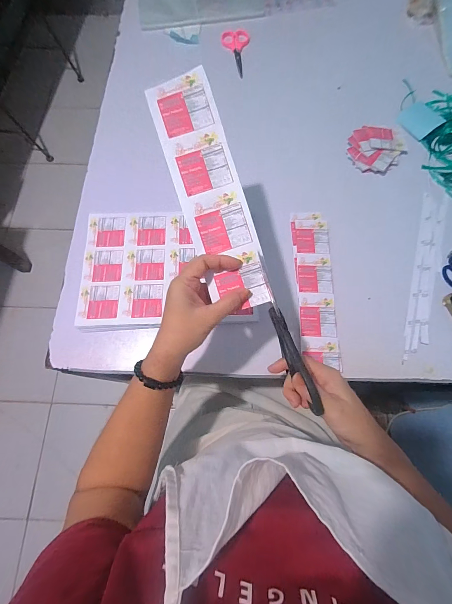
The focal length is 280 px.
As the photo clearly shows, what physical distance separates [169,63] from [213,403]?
30.64 inches

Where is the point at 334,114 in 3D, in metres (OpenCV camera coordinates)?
(0.234, -0.405, 0.605)

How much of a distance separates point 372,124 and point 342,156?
110mm

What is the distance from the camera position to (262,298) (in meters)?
0.332

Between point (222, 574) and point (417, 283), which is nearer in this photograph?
point (222, 574)

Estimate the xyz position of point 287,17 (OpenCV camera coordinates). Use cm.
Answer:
(15.5, -71.3, 70.5)

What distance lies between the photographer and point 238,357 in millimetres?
455

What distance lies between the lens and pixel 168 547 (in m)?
0.194

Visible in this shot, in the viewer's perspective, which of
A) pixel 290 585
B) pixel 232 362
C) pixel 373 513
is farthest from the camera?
pixel 232 362

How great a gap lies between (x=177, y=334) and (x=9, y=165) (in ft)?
6.663

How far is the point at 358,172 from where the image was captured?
55.4cm

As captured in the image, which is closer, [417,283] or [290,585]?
[290,585]

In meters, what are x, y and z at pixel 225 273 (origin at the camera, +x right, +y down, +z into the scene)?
(0.000, -0.034, 0.338)

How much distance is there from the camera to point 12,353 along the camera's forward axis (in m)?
1.288

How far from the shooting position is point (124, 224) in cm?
50.8

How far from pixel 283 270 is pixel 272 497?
34.0cm

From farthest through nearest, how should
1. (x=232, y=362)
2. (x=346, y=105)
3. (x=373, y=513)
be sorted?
(x=346, y=105) > (x=232, y=362) > (x=373, y=513)

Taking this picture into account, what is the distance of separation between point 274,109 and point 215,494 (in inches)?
28.09

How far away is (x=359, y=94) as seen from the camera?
2.034 feet

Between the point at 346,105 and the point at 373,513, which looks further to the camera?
the point at 346,105

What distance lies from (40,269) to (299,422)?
4.767 feet

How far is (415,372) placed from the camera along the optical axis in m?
0.435

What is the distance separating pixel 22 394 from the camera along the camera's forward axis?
120.0 cm
